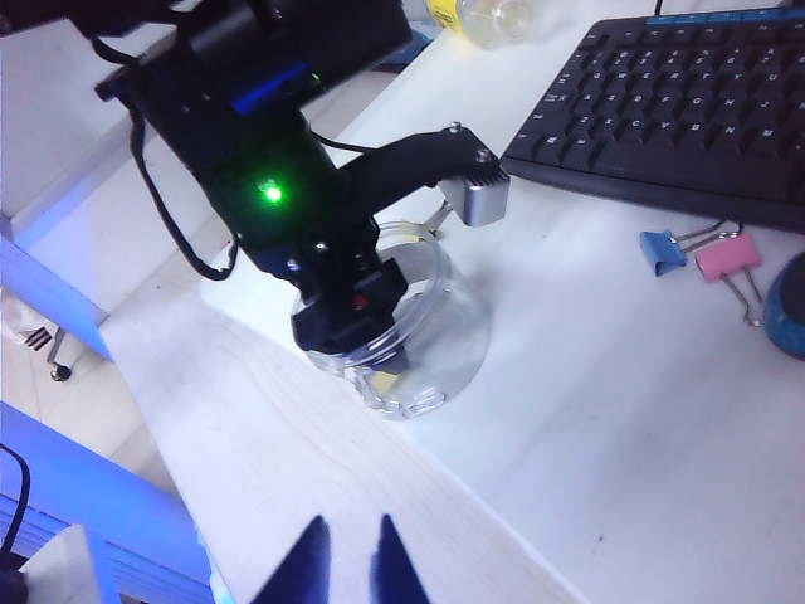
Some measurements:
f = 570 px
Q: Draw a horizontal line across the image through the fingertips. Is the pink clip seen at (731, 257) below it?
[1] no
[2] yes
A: [1]
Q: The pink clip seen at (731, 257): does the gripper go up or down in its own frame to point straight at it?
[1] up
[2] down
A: [2]
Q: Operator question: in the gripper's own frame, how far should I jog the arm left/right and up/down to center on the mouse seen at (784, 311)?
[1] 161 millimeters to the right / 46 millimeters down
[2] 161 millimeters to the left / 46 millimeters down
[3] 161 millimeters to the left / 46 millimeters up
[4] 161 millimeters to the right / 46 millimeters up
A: [1]
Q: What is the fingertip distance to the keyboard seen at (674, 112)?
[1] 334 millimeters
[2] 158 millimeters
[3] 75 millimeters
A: [1]
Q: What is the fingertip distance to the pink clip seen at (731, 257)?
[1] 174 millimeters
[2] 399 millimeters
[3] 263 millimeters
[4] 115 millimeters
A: [3]
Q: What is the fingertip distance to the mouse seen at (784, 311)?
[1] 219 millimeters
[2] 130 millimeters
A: [1]
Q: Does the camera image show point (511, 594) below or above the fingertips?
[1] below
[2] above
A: [1]
